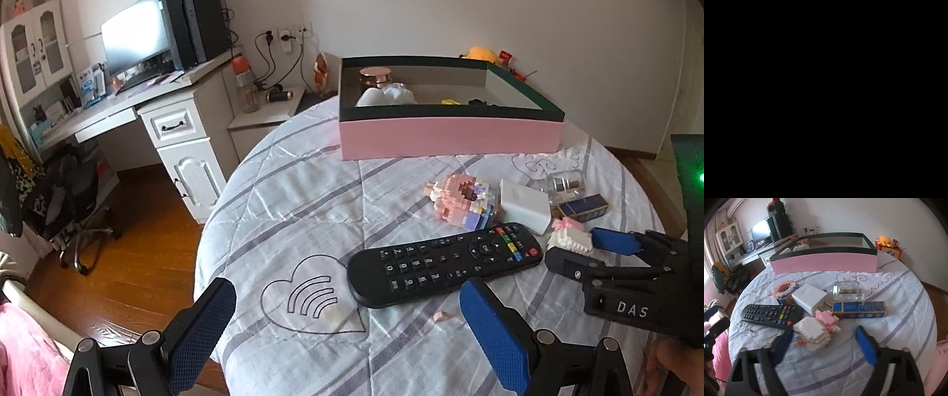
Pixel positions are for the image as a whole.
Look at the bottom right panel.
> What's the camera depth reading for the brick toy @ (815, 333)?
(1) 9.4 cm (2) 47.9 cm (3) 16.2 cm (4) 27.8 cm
1
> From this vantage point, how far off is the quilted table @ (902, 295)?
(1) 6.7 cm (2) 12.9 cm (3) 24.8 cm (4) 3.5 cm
2
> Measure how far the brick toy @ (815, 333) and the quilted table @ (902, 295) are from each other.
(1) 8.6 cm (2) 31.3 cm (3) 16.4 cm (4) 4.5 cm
3
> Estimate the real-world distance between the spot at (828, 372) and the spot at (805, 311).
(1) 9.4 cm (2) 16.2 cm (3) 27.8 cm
1
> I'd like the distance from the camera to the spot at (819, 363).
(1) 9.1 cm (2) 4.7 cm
1
